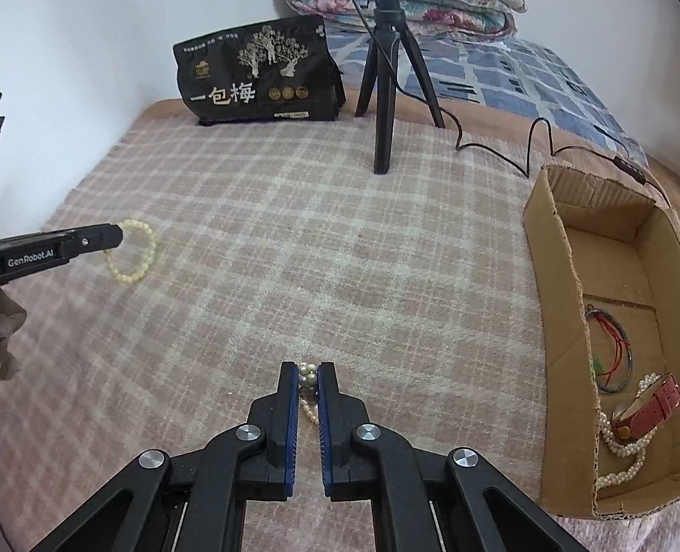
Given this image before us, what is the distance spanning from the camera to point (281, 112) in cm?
37.6

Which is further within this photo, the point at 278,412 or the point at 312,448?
the point at 312,448

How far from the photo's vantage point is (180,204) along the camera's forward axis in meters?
0.306

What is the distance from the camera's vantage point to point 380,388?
0.611 ft

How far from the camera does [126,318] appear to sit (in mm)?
227

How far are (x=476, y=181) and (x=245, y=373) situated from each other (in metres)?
0.278

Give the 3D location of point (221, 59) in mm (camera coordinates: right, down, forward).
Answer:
(-153, -303, 335)

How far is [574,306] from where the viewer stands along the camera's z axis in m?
0.148

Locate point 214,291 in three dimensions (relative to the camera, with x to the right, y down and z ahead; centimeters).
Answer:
(-10.0, 1.2, 23.8)

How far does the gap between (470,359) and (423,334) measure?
0.037 metres

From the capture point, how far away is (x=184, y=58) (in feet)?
1.101

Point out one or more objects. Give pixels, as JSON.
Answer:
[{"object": "yellow bead bracelet", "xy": [135, 250]}]

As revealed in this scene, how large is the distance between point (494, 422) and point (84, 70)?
70.6 cm

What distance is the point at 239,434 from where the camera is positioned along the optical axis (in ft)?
0.221

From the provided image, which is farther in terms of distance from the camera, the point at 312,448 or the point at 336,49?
the point at 336,49

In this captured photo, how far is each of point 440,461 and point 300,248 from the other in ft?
0.691

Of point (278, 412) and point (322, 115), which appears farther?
point (322, 115)

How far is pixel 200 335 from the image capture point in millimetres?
215
